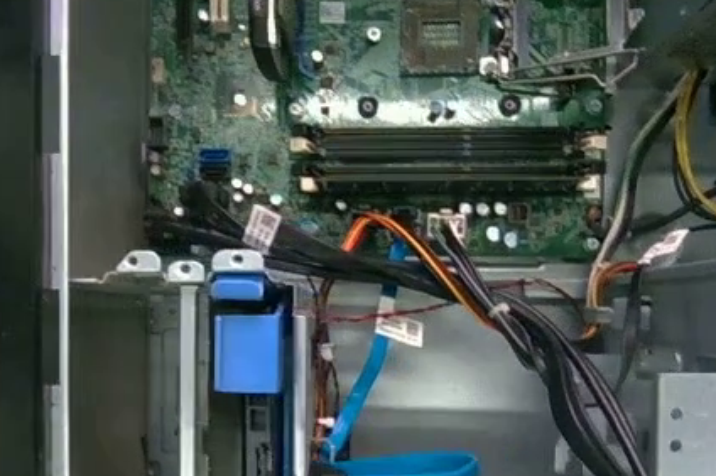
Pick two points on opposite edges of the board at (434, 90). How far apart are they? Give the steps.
Real span ≈ 24.2 cm
Endpoints: (152, 90), (602, 90)
Apparent span = 602 - 152 = 450 px
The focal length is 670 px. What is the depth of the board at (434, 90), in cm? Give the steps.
Depth = focal length * real span / apparent span = 670 * 24.2 / 450 = 36.0 cm
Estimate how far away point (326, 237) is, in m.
0.364
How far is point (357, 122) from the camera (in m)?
0.362
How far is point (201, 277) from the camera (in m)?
0.226
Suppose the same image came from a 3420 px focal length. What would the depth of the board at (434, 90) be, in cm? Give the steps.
Depth = focal length * real span / apparent span = 3420 * 24.2 / 450 = 183.9 cm
